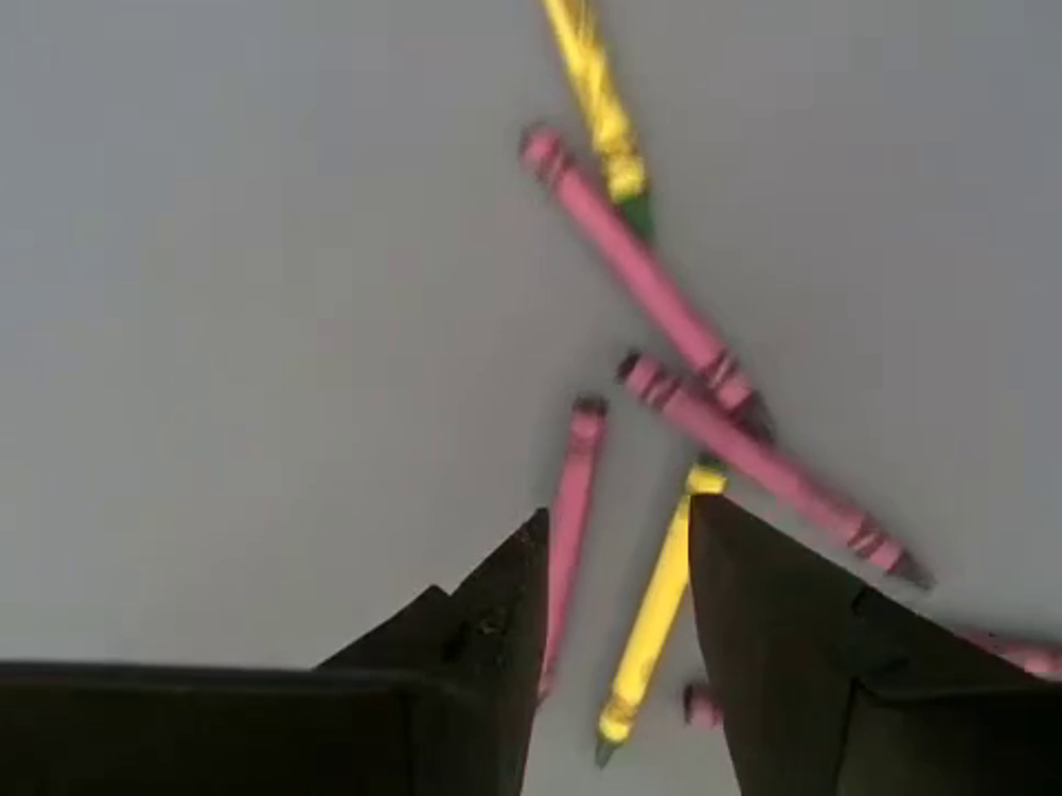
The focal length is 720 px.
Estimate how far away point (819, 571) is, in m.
0.077
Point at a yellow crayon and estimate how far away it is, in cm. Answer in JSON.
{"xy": [658, 606], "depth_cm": 18.1}
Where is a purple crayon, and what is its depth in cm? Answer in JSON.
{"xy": [644, 376], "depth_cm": 17.2}
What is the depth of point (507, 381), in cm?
18.3
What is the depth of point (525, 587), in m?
0.078
